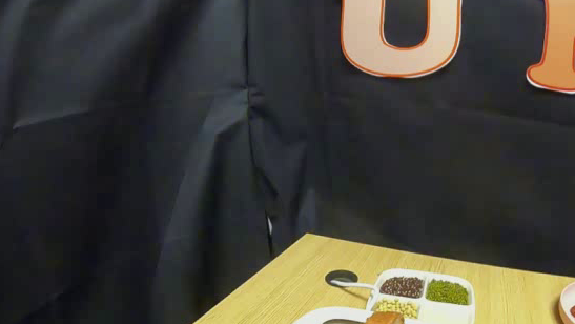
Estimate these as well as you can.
Prompt: How far does the camera sit from the spoon located at 344,281? Use a full sentence.
Response: The distance between the lens and the spoon located at 344,281 is 53.1 cm.

Prompt: What is the Euclidean distance between the white divided tray located at 424,298 and the surface at 223,35? Use a full sentence.
Response: The Euclidean distance from the white divided tray located at 424,298 to the surface at 223,35 measures 83.2 cm.

Prompt: distance camera the white divided tray located at 424,298
Use a full sentence.
Response: The estimated depth of the white divided tray located at 424,298 from the camera is 44.1 cm.

Prompt: Looking at this photo, is the surface at 325,210 farther from the camera than the surface at 530,122?
Response: Yep

Prompt: Seen from the camera, which is farther off, the surface at 153,38 or the surface at 223,35? Use a full sentence.
Response: Of the two, the surface at 153,38 and the surface at 223,35, the farther is the surface at 223,35.

Prompt: What's the distance to the surface at 150,135 from the camera position? Use a full sentence.
Response: Measured from the camera, the surface at 150,135 is 74.9 cm away.

Prompt: The surface at 382,198 — depth? Use a full sentence.
Response: The distance from the camera to the surface at 382,198 is 82.0 cm.

